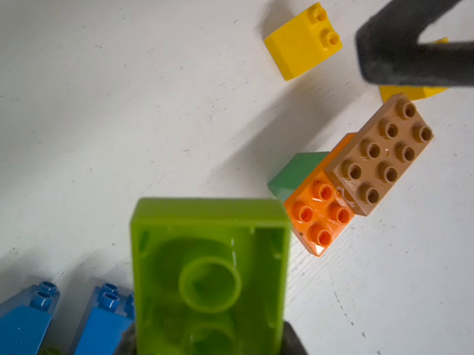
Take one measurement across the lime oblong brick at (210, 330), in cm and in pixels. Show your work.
Actual size ≈ 3.2 cm
Edges: (136, 330), (281, 330)
Size in the image = 281 - 136 = 145 px
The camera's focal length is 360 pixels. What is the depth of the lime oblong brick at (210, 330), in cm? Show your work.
Depth = focal length * actual size / size in the image = 360 * 3.2 / 145 = 7.9 cm
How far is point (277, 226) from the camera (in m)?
0.076
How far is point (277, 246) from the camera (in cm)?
7.8
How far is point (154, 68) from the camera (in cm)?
22.9
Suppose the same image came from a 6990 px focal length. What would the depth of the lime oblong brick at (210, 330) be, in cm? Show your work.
Depth = focal length * actual size / size in the image = 6990 * 3.2 / 145 = 154.3 cm
